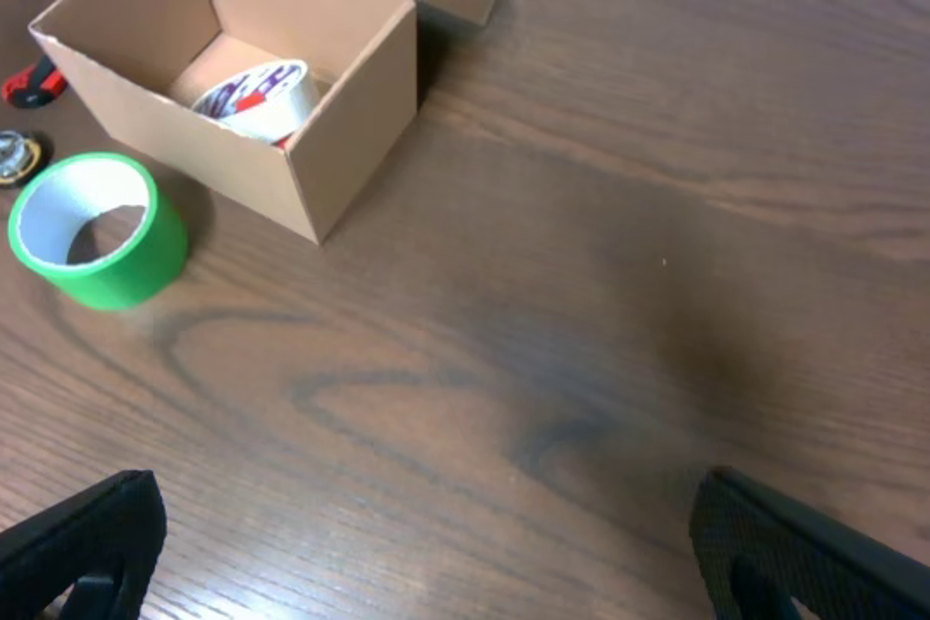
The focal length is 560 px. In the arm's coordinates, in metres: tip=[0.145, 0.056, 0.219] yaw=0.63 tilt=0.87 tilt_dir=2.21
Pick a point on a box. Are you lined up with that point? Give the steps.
Box: at (143, 52)
Going straight down, the gripper lands at: (428, 551)
Error right in the picture ≈ -0.206 m
Error up in the picture ≈ 0.326 m
Picture right, in the arm's axes = (cos(yaw), sin(yaw)) = (cos(0.63), sin(0.63)) = (0.808, 0.589)
Picture up, in the arm's axes = (-sin(yaw), cos(yaw)) = (-0.589, 0.808)
Move = error right · picture right + error up · picture up = -0.206 · (0.808, 0.589) + 0.326 · (-0.589, 0.808) = (-0.358, 0.142) m
New position = tip + move = (0.145, 0.056) + (-0.358, 0.142) = (-0.213, 0.198) m
Length of the move = √((-0.358)² + 0.142²) = 0.385 m
Lined up (within 0.02 m)? 0.385 ≥ 0.02, so no
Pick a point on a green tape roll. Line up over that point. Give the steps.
Green tape roll: at (93, 183)
Going straight down, the gripper lands at: (428, 551)
Error right in the picture ≈ -0.222 m
Error up in the picture ≈ 0.220 m
Picture right, in the arm's axes = (cos(yaw), sin(yaw)) = (cos(0.63), sin(0.63)) = (0.808, 0.589)
Picture up, in the arm's axes = (-sin(yaw), cos(yaw)) = (-0.589, 0.808)
Move = error right · picture right + error up · picture up = -0.222 · (0.808, 0.589) + 0.220 · (-0.589, 0.808) = (-0.309, 0.047) m
New position = tip + move = (0.145, 0.056) + (-0.309, 0.047) = (-0.164, 0.103) m
Length of the move = √((-0.309)² + 0.047²) = 0.313 m
Lined up to begin with (within 0.02 m)? 0.313 ≥ 0.02, so no
